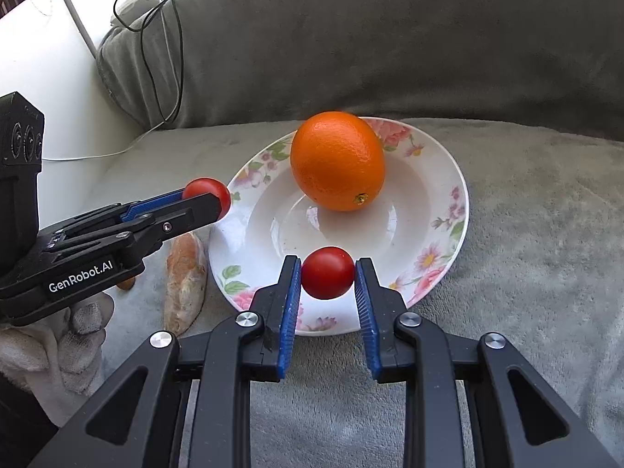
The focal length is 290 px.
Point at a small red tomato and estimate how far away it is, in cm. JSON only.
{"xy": [328, 267], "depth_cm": 12.0}
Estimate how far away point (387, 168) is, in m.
0.213
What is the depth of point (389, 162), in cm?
21.4
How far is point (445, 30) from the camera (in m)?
0.204
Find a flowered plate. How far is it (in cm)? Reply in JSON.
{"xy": [410, 230], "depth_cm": 17.5}
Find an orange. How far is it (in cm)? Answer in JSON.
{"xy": [336, 155], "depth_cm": 17.1}
